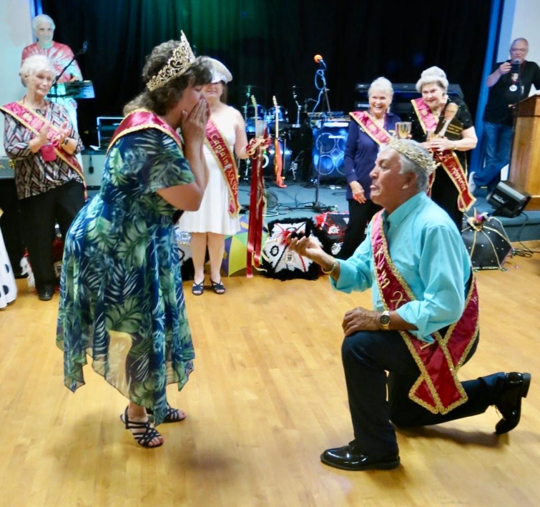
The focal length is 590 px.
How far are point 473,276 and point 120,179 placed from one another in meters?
1.22

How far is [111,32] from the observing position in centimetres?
650

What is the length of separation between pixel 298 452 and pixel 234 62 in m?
5.76

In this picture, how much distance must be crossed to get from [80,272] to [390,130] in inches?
98.5

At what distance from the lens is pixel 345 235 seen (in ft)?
13.4

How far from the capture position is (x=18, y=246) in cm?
407

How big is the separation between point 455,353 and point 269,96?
19.0ft

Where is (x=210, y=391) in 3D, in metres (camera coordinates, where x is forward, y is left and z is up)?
(2.61, 0.26, -0.61)

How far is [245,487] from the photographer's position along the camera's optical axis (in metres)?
1.98

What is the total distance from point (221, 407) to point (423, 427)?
0.82 m

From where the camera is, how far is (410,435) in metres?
2.27

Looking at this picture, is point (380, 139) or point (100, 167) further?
point (100, 167)

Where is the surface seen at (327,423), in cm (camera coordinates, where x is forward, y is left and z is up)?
(236, -23, -68)

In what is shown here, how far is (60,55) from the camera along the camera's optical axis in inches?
209

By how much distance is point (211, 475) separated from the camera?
2.04m

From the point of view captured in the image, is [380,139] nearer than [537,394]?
No

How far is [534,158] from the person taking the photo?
14.6 feet

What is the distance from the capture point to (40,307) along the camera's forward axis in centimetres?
361

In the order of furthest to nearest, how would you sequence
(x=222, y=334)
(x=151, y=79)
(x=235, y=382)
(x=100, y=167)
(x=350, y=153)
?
1. (x=100, y=167)
2. (x=350, y=153)
3. (x=222, y=334)
4. (x=235, y=382)
5. (x=151, y=79)

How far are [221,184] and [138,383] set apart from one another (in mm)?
1899

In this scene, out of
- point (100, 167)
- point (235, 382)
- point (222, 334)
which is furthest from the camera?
point (100, 167)

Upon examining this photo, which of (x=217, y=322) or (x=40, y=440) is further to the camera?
(x=217, y=322)

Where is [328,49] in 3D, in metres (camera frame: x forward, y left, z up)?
(7.23, -0.71, 2.50)
